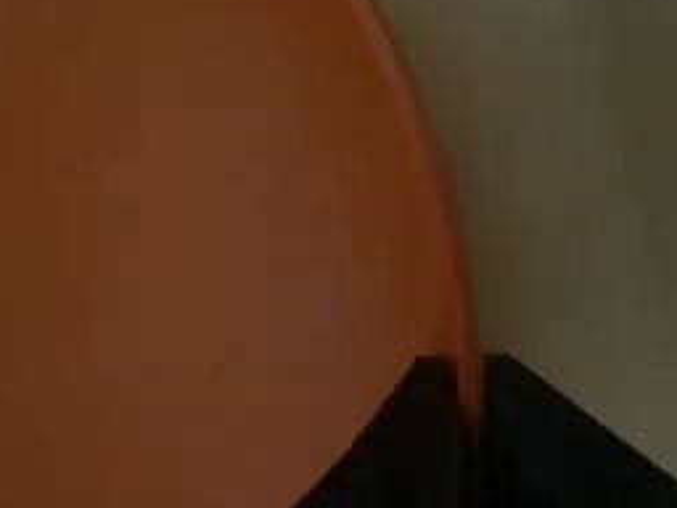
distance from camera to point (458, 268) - 4.0 in.
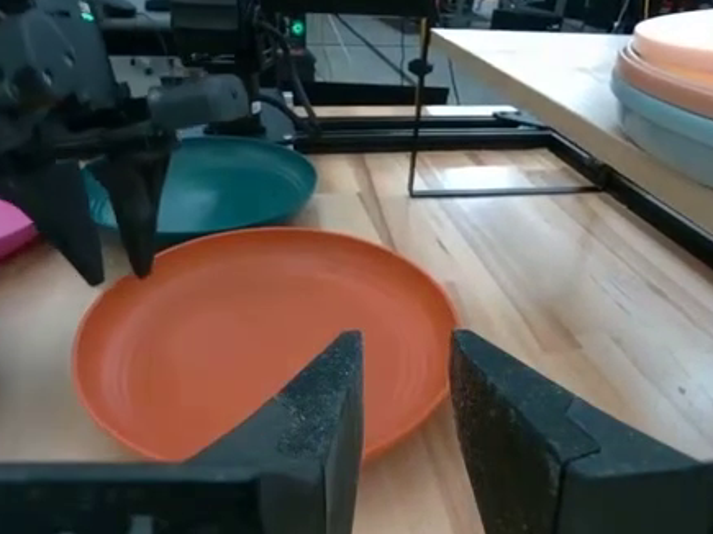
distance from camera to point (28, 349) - 11.9 in.
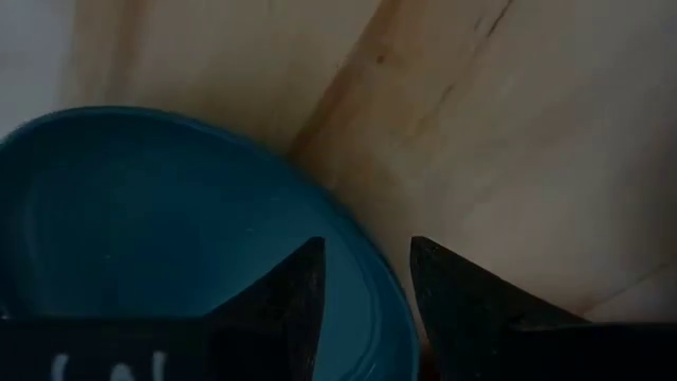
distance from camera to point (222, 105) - 5.0 in.
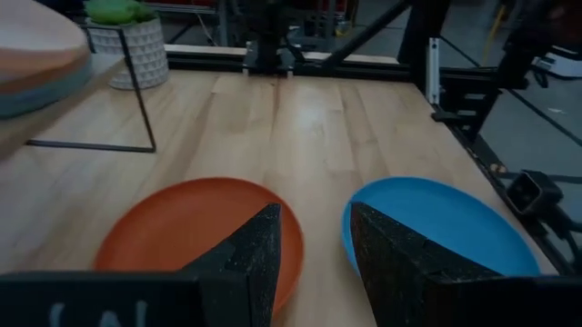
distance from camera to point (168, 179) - 15.8 in.
